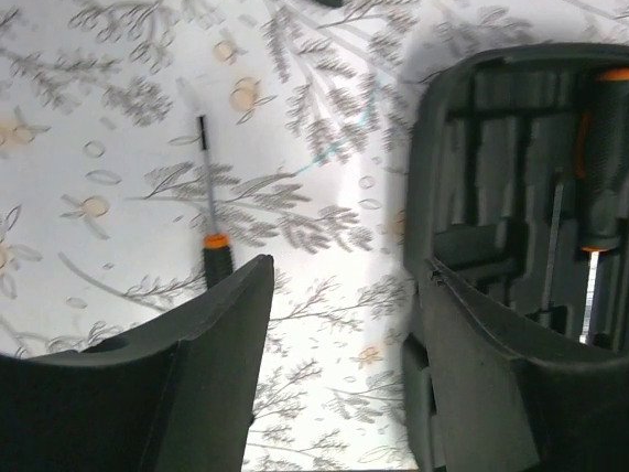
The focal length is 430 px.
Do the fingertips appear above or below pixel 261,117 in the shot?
Below.

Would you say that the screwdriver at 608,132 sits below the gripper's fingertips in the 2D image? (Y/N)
N.

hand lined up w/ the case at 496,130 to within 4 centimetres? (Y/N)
N.

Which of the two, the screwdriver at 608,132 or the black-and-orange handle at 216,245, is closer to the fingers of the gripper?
The black-and-orange handle.

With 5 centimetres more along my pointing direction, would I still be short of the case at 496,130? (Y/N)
Y.

